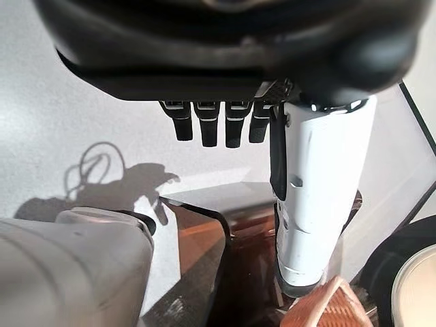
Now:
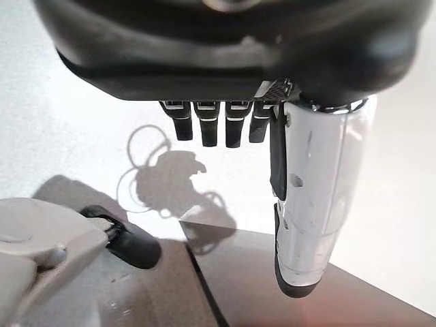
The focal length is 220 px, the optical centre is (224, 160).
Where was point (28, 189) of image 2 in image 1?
[12, 210]
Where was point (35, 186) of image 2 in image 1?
[16, 207]
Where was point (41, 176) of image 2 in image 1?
[20, 196]
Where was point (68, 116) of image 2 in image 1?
[22, 136]
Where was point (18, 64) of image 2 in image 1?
out of view
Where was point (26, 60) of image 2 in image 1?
out of view
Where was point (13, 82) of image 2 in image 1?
out of view
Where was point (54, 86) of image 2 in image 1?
out of view
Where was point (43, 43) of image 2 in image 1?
out of view
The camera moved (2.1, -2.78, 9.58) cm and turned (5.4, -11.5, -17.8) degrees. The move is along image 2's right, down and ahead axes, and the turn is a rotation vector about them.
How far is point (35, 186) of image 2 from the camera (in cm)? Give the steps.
In image 1: (16, 207)
Lens distortion: small
Without the rotation = (16, 207) rotated by (-5.4, 11.5, 17.8) degrees = (79, 169)
Parallax in x = 79 − 35 = 44 px
Pixels from centre = 79 − 224 = -145 px
Depth = (focal length × move right − pixels from centre × move ahead) ÷ parallax = (220 × 2.1 − (-145) × 9.58) ÷ 44 = (462 − (-1389.1)) ÷ 44 = 1851.1 ÷ 44 = 42.1 cm
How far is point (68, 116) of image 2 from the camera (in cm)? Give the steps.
In image 1: (22, 136)
Lens distortion: small
Without the rotation = (22, 136) rotated by (-5.4, 11.5, 17.8) degrees = (104, 113)
Parallax in x = 104 − 68 = 36 px
Pixels from centre = 104 − 224 = -120 px
Depth = (focal length × move right − pixels from centre × move ahead) ÷ parallax = (220 × 2.1 − (-120) × 9.58) ÷ 36 = (462 − (-1149.6)) ÷ 36 = 1611.6 ÷ 36 = 44.8 cm
